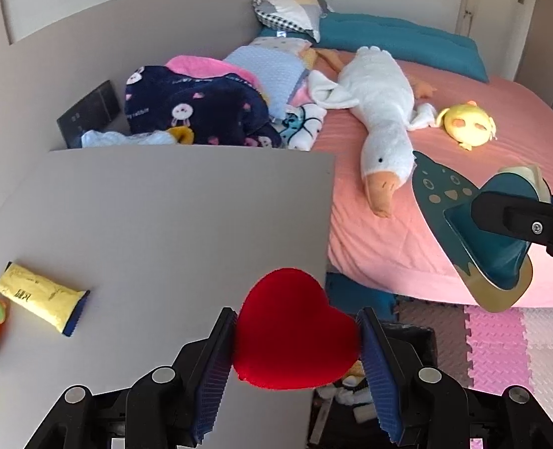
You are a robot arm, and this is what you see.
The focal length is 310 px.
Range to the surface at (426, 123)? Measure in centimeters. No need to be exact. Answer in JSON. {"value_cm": 95}
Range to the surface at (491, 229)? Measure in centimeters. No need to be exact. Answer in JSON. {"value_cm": 12}
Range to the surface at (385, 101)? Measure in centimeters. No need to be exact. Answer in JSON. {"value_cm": 86}
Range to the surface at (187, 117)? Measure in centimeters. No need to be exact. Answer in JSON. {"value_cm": 54}
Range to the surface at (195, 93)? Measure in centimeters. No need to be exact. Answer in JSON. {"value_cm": 54}
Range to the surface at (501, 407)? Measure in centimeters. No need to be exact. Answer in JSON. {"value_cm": 6}
